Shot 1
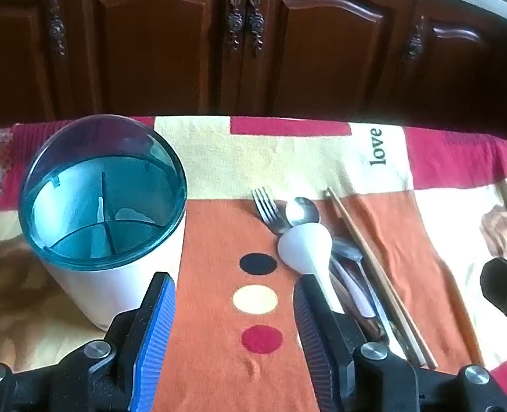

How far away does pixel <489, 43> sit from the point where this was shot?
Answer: ~30.0 inches
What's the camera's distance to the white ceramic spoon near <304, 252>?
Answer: ~13.7 inches
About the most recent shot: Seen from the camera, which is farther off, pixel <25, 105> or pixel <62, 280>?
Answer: pixel <25, 105>
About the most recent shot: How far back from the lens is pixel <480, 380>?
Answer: ~2.6 inches
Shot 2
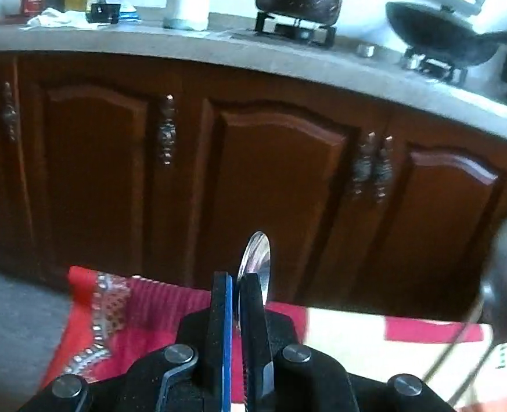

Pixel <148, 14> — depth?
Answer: ~38.8 inches
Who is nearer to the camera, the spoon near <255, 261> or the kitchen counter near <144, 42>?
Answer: the spoon
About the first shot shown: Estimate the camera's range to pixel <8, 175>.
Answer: ~15.6 inches
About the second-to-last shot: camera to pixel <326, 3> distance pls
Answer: ~27.0 inches
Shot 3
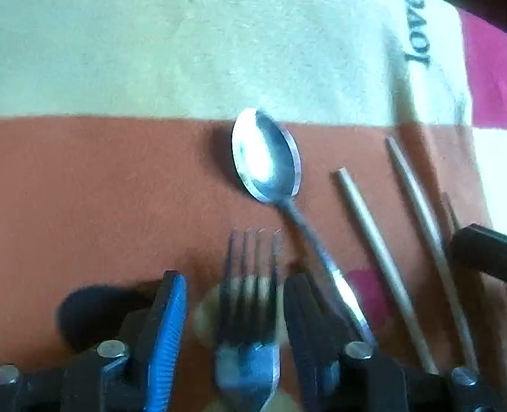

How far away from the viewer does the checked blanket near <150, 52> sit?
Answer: ~6.1 inches
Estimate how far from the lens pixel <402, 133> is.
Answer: ~7.5 inches
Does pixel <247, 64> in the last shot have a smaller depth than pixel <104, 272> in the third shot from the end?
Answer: yes
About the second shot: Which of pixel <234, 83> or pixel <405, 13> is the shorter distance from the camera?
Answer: pixel <234, 83>
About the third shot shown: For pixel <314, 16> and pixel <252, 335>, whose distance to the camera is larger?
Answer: pixel <314, 16>
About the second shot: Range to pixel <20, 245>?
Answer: ~34.6 inches
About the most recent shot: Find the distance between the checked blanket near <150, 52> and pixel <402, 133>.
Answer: ~5.6 inches
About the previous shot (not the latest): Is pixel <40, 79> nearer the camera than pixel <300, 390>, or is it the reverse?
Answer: pixel <300, 390>
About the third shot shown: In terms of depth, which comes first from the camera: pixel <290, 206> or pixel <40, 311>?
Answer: pixel <40, 311>
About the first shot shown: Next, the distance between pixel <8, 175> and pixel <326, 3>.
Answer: ~27.5 inches
